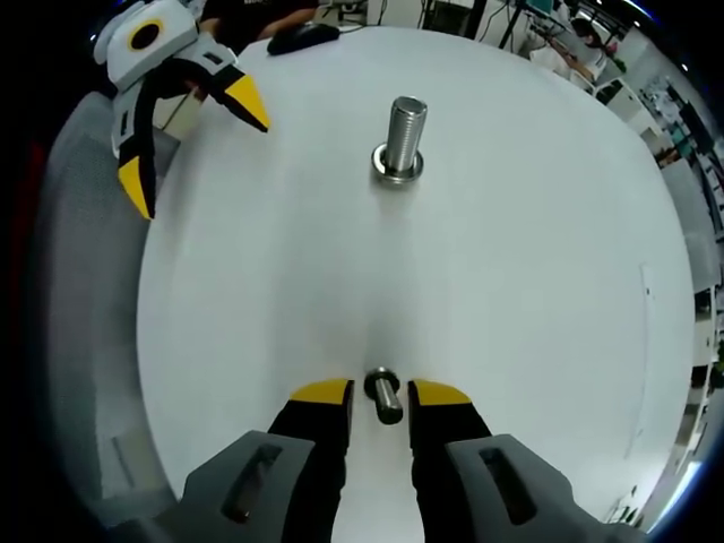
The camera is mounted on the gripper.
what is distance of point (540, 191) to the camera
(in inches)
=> 6.8 inches
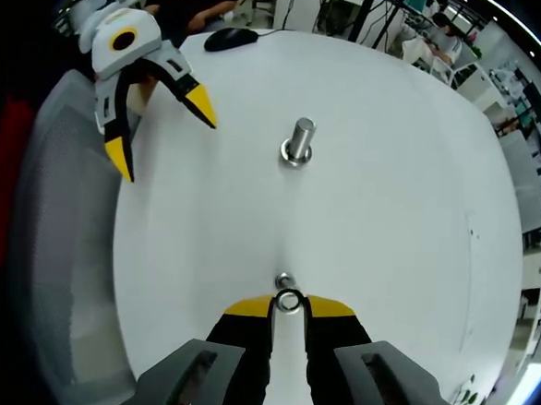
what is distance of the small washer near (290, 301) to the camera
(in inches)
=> 5.0 inches
